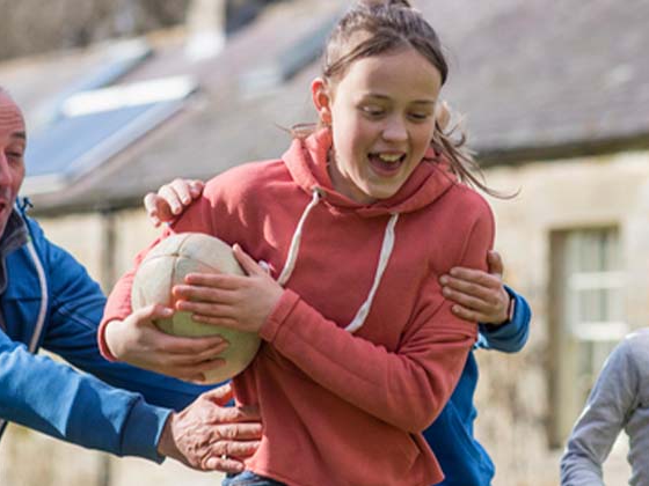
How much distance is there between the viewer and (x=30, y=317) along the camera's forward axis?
5277 mm

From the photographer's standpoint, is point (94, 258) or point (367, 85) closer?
point (367, 85)

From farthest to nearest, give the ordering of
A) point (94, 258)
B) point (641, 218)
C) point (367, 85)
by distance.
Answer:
point (94, 258) > point (641, 218) > point (367, 85)

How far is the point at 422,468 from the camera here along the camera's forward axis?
4.29 m

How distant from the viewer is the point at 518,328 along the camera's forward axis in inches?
183

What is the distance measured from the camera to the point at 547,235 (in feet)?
43.8

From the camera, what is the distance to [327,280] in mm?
4133

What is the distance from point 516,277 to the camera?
13569mm

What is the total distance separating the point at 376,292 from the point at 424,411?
10.9 inches

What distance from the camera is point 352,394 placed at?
3.98 meters

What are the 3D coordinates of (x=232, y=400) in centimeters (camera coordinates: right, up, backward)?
(-21, -36, -434)

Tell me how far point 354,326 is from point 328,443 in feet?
0.84

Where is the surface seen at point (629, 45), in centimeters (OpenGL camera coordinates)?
(225, 145, -1397)

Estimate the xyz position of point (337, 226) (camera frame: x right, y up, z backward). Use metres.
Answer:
(0.03, 0.04, -4.18)

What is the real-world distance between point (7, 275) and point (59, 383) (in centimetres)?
87

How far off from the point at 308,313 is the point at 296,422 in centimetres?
29

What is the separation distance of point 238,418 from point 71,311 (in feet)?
4.36

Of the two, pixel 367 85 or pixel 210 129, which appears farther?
pixel 210 129

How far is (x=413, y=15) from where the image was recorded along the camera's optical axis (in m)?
4.18

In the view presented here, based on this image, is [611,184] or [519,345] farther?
[611,184]

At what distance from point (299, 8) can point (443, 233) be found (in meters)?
18.3

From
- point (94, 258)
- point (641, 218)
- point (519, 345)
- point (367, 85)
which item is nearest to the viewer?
point (367, 85)

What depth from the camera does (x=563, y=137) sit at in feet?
42.1
